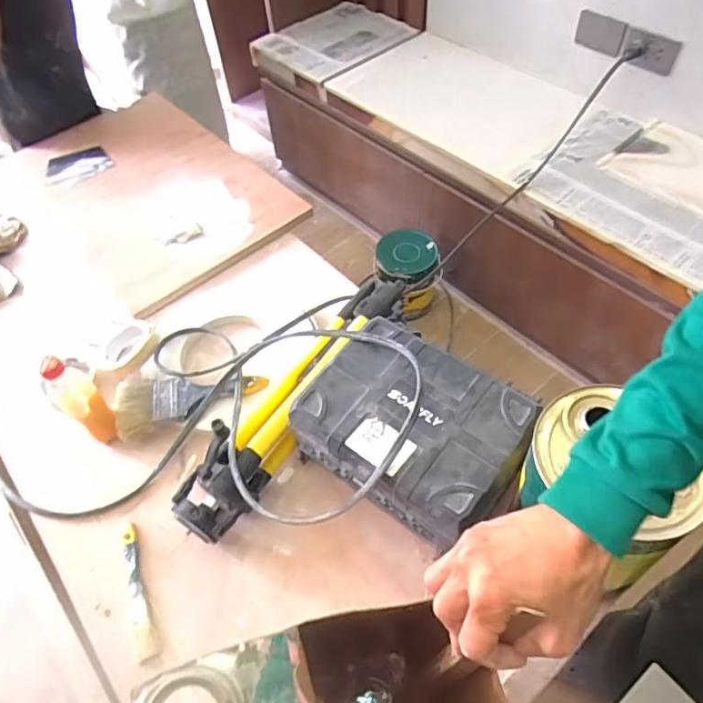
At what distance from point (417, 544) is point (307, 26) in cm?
163.1

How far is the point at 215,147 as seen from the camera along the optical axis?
117.5 cm

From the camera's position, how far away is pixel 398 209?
61.82 inches

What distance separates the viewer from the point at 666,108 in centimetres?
125.4

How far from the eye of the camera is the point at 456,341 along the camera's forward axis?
4.946 feet

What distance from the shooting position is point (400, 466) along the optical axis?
0.61 meters

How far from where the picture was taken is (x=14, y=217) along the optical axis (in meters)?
1.09

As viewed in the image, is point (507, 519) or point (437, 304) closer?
point (507, 519)

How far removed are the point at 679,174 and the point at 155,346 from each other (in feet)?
3.80

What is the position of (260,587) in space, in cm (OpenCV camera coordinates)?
(-11.4, 29.7, 66.9)

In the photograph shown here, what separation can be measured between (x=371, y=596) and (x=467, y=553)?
1.178ft

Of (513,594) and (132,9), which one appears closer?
(513,594)

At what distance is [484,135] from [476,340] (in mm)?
596

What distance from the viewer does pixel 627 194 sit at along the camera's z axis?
1148 mm

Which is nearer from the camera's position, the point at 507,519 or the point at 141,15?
the point at 507,519

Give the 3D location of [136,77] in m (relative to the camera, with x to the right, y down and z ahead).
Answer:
(-0.680, -0.867, 1.698)

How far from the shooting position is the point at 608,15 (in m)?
1.21

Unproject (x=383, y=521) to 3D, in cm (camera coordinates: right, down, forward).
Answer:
(4.1, 22.0, 68.9)

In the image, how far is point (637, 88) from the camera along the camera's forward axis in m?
1.26

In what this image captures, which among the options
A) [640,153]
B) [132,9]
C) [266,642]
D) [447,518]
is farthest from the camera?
[132,9]

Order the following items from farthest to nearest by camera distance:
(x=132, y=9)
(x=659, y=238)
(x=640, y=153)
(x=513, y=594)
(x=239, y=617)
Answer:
(x=132, y=9) → (x=640, y=153) → (x=659, y=238) → (x=239, y=617) → (x=513, y=594)

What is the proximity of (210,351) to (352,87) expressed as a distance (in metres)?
0.99

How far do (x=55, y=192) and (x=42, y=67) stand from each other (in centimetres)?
25.7
